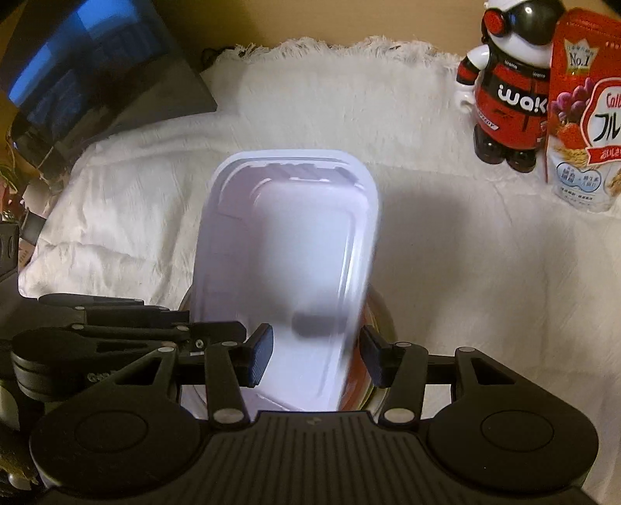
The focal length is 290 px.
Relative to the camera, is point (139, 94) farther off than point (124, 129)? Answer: no
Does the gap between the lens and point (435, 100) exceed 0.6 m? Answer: no
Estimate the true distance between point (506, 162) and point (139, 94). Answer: about 0.562 m
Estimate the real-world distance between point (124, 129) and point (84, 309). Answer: about 0.500 m
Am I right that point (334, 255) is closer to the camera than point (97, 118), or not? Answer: yes
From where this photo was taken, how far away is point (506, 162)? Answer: about 0.296 m
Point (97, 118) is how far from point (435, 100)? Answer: about 0.649 m
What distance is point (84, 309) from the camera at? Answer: about 0.154 m
